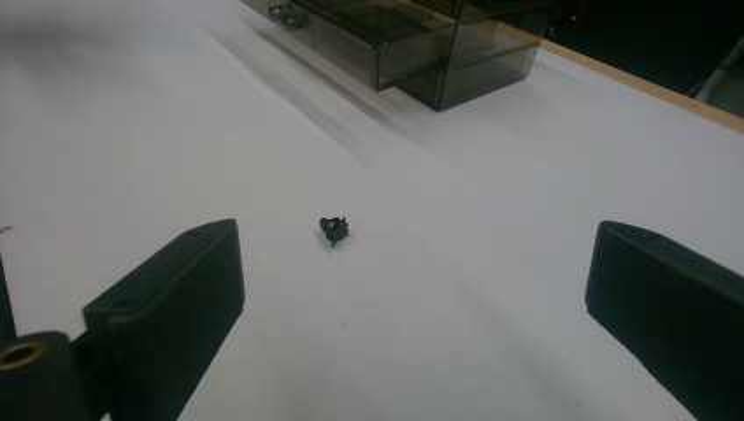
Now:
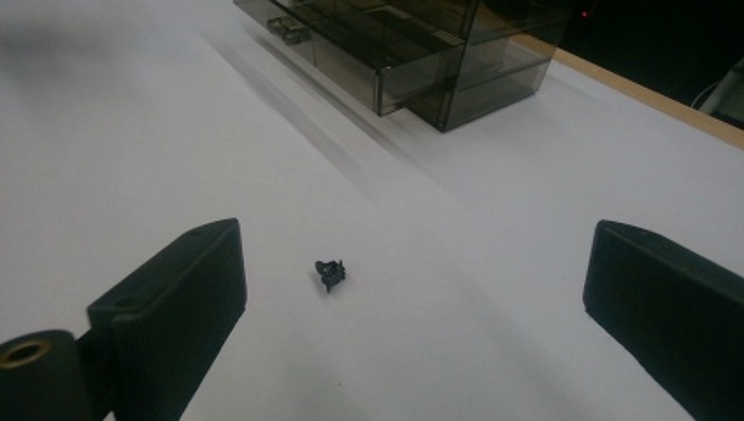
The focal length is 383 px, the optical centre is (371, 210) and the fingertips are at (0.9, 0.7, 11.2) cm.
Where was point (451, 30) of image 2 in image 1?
[444, 11]
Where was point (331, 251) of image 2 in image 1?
[335, 211]
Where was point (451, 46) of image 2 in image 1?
[444, 26]
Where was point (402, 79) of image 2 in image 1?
[396, 61]
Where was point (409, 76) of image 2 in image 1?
[403, 58]
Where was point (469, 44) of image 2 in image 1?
[460, 24]
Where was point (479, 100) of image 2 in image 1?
[472, 82]
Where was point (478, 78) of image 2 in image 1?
[470, 58]
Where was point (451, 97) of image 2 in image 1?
[445, 76]
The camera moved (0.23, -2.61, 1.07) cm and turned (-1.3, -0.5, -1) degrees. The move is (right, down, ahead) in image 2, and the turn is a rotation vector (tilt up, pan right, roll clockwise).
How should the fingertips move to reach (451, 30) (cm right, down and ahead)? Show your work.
Match in image 1: (444, 11)
Lens distortion: small
With the camera's turn undone = (444, 11) rotated by (1.3, 0.5, 1) degrees = (452, 1)
Shift in y = 1 - 30 = -29 px
Pixels from centre = 1 - 210 = -209 px
Depth = (focal length · move down - pixels from centre · move ahead) / shift = (383 · (-2.61) - (-209) · 1.07) / (-29) = (-999.63 - (-223.63)) / (-29) = -776 / (-29) = 26.8 cm
Right of the camera = (x - centre x) · depth / focal length = (451 - 371) · 26.8 / 383 = 5.6 cm
Down from the camera = (y - centre y) · depth / focal length = (30 - 210) · 26.8 / 383 = -12.6 cm
Offset = (right, down, depth) - fingertips = (5.6, -12.6, 26.8) - (0.9, 0.7, 11.2) = (4.7, -13.3, 15.6) cm
Between the fingers? no
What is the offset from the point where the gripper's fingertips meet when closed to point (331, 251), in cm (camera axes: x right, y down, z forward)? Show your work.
Match in image 1: (335, 211)
Lens distortion: small
With the camera's turn undone = (335, 211) rotated by (1.3, 0.5, 1) degrees = (338, 202)
Shift in y = 202 - 251 = -49 px
Pixels from centre = 202 - 210 = -8 px
Depth = (focal length · move down - pixels from centre · move ahead) / shift = (383 · (-2.61) - (-8) · 1.07) / (-49) = (-999.63 - (-8.56)) / (-49) = -991.07 / (-49) = 20.2 cm
Right of the camera = (x - centre x) · depth / focal length = (331 - 371) · 20.2 / 383 = -2.1 cm
Down from the camera = (y - centre y) · depth / focal length = (251 - 210) · 20.2 / 383 = 2.2 cm
Offset = (right, down, depth) - fingertips = (-2.1, 2.2, 20.2) - (0.9, 0.7, 11.2) = (-3.0, 1.5, 9.0) cm
Between the fingers? no
